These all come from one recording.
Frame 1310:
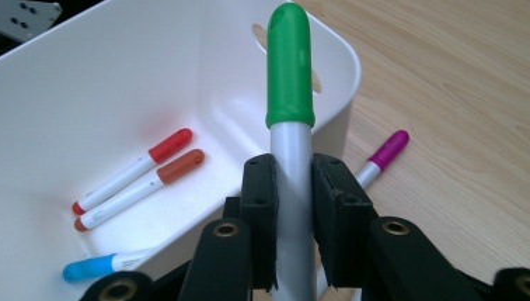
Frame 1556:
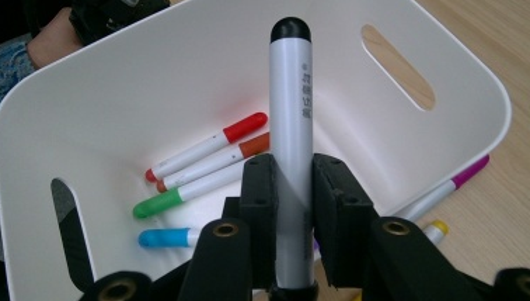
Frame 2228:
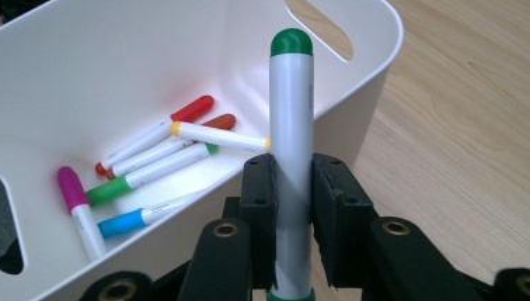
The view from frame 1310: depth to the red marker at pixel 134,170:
0.298 meters
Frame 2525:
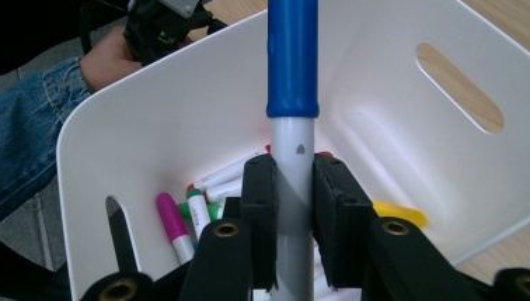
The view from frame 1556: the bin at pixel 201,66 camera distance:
0.254 meters
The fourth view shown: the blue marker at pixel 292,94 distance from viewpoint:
0.091 meters
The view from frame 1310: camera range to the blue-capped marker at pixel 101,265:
0.248 meters
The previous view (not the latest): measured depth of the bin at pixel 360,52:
0.197 meters
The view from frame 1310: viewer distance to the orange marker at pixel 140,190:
0.288 meters
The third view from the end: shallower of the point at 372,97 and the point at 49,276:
The point at 49,276
